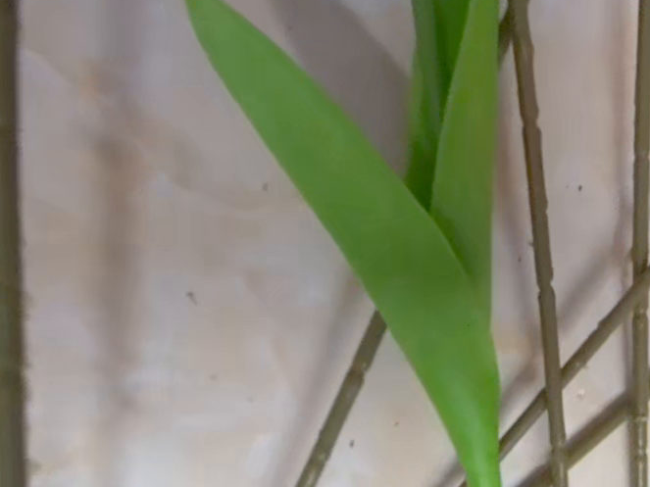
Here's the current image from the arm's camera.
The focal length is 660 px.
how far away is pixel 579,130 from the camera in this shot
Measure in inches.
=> Approx. 6.2 in
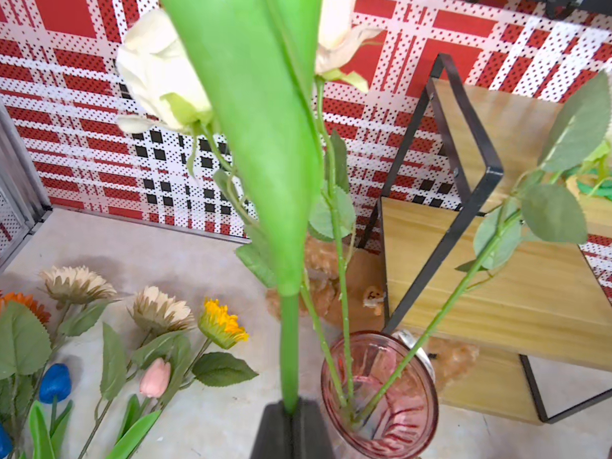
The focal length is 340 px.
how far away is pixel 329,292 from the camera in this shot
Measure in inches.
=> Approx. 19.6 in
